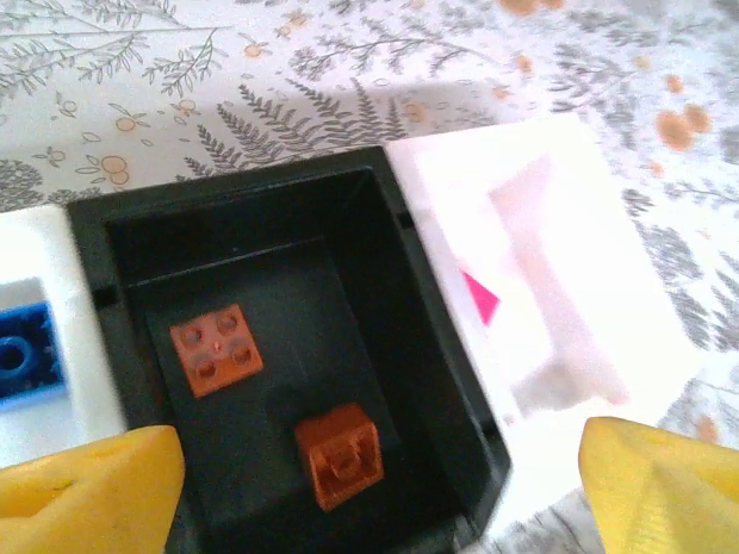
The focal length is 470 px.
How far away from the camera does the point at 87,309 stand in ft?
0.468

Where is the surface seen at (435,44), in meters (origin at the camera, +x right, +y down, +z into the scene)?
(0.048, -0.168, 0.333)

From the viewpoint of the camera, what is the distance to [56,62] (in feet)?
0.781

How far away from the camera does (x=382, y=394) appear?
0.243 m

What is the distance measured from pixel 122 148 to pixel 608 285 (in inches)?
10.43

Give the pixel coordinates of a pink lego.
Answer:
[480,299]

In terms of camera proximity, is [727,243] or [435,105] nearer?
[435,105]

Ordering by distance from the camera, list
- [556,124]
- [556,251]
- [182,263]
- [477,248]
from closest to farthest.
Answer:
[182,263]
[556,124]
[556,251]
[477,248]

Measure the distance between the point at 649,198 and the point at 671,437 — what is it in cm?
34.6

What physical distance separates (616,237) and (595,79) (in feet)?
0.715

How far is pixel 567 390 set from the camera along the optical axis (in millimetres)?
287

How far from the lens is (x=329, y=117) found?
0.285 m

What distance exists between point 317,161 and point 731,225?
39.1 cm

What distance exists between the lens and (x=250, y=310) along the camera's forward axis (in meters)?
0.234

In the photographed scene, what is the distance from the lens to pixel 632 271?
232 mm

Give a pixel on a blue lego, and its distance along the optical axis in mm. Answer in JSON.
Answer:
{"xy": [10, 356], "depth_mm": 166}

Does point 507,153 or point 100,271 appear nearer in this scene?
point 100,271

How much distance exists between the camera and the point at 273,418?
0.223m

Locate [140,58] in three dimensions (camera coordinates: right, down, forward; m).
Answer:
(-0.127, -0.120, 0.254)
